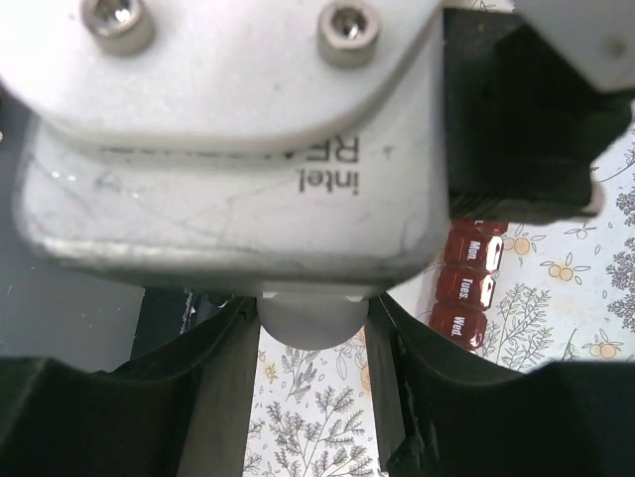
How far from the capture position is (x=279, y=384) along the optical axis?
35.2 centimetres

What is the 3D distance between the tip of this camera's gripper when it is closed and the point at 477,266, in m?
0.181

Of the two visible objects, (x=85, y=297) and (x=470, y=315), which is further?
(x=85, y=297)

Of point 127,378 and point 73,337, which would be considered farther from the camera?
point 73,337

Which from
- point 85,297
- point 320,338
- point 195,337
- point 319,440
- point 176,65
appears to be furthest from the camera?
point 85,297

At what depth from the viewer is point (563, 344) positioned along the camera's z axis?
28.8cm

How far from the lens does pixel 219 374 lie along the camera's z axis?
0.087 meters

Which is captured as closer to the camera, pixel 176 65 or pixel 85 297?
pixel 176 65

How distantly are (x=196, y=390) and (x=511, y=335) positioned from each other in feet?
0.946

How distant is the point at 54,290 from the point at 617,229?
1.778 feet

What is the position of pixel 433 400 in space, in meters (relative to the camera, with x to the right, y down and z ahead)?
(0.019, 0.027, 0.065)

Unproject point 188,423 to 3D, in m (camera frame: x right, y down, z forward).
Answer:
(-0.022, 0.030, 0.065)

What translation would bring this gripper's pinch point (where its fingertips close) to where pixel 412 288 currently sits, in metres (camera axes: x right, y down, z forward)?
(0.079, 0.019, 0.172)

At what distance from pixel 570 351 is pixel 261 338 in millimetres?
250

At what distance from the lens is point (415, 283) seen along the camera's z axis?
32.1 centimetres

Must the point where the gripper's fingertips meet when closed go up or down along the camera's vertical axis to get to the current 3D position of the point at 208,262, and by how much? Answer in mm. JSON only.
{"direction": "up", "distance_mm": 17}

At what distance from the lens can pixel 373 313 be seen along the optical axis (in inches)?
5.01

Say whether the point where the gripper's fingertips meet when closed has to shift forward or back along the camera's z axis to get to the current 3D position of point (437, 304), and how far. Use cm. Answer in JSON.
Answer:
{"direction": "forward", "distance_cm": 14.7}

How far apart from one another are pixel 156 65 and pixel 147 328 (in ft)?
1.326

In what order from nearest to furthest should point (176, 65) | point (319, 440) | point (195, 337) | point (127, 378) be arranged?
point (176, 65) → point (127, 378) → point (195, 337) → point (319, 440)

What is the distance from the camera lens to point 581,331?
285mm

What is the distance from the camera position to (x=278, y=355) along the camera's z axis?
0.353 metres

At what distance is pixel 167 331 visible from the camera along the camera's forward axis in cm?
38.8

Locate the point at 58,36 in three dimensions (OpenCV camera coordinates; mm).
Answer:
(-25, -20, 38)

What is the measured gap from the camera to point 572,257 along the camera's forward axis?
288mm

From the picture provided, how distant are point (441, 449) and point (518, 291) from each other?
271 mm

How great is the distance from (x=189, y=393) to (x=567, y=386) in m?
0.056
